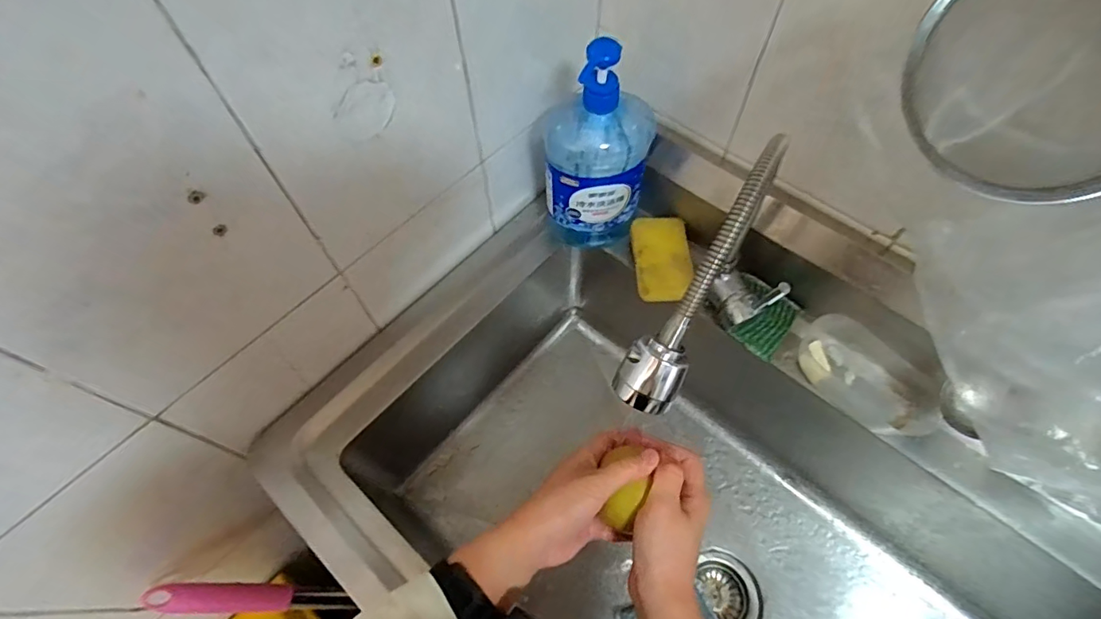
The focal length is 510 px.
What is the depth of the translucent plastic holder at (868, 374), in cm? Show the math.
Opposite edges: (802, 330), (932, 431)
True span ≈ 18.6 cm
Span in the image = √((932 - 802)² + (431 - 330)²) = 165 px
Depth = focal length × true span / span in the image = 510 × 18.6 / 165 = 57.5 cm
